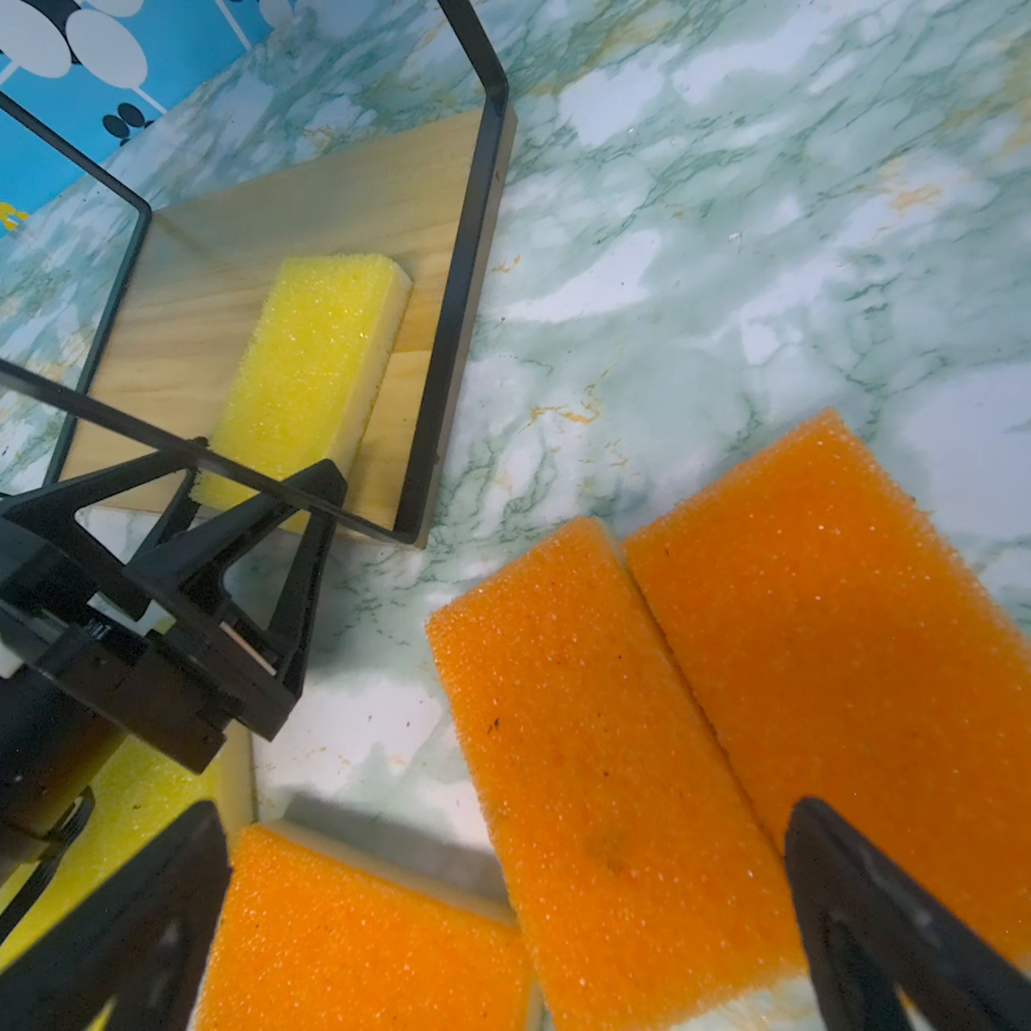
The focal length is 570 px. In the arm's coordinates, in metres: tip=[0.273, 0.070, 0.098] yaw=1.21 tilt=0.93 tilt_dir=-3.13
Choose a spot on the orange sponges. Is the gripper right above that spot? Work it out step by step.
Orange sponges: at (598, 759)
Where the gripper would land: (612, 796)
Offset right in the picture ≈ -0.003 m
Offset up in the picture ≈ 0.008 m
Picture right, in the arm's axes = (cos(yaw), sin(yaw)) = (cos(1.21), sin(1.21)) = (0.353, 0.936)
Picture up, in the arm's axes = (-sin(yaw), cos(yaw)) = (-0.936, 0.353)
Move = offset right * picture right + offset up * picture up = -0.003 * (0.353, 0.936) + 0.008 * (-0.936, 0.353) = (-0.009, 0.000) m
New position = tip + move = (0.273, 0.070) + (-0.009, 0.000) = (0.264, 0.070) m
Length of the move = sqrt((-0.009)^2 + 0.000^2) = 0.009 m
Lined up (within 0.02 m)? 0.009 < 0.02, so yes
